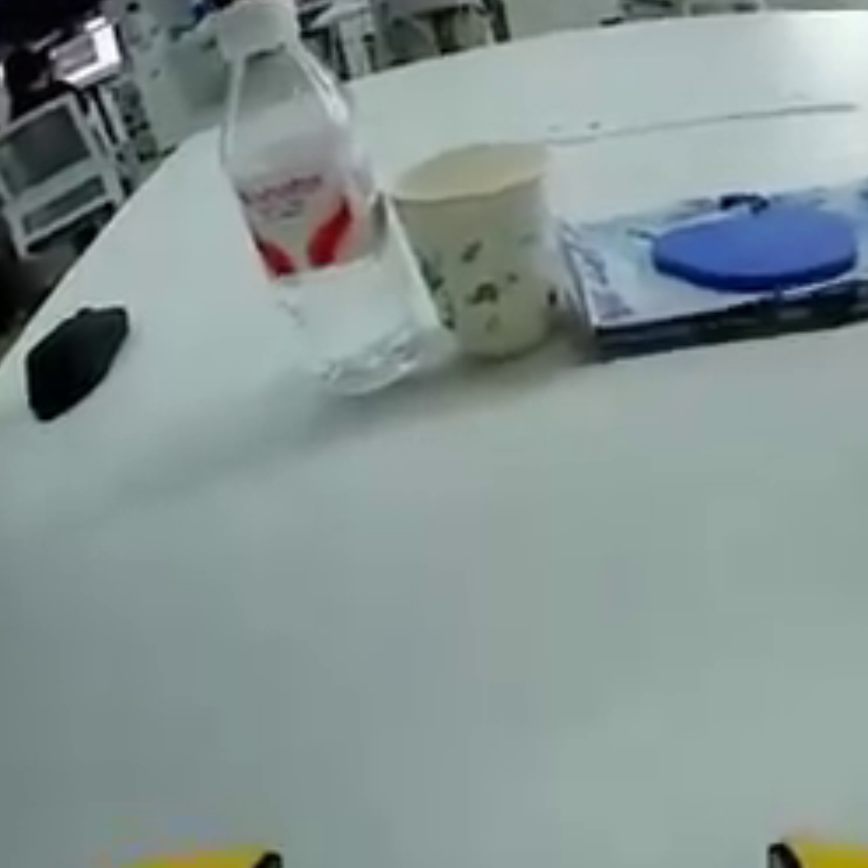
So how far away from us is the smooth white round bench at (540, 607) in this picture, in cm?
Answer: Looks like 22.0cm.
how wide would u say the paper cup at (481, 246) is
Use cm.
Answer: About 5.3cm.
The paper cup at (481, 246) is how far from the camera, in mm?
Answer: About 270mm.
